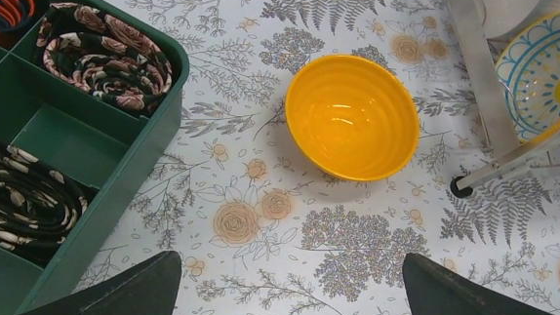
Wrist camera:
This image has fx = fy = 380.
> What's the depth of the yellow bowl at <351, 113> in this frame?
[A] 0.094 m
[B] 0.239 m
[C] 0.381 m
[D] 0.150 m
C
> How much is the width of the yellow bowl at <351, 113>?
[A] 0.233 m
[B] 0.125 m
B
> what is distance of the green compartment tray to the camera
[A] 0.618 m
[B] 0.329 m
B
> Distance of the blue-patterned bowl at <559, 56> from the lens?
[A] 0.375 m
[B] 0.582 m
A
